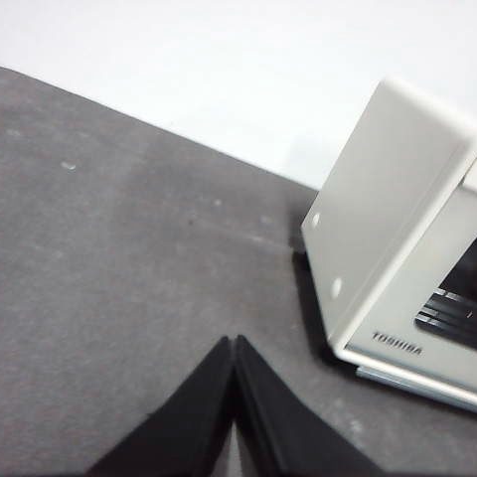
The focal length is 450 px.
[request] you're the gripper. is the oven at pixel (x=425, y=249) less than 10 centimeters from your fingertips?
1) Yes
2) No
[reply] 2)
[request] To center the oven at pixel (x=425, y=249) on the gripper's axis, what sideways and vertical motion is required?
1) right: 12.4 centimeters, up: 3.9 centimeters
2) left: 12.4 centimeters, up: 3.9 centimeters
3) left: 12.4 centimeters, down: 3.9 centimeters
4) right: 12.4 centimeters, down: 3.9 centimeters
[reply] 4)
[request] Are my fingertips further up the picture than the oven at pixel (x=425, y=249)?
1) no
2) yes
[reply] 1)
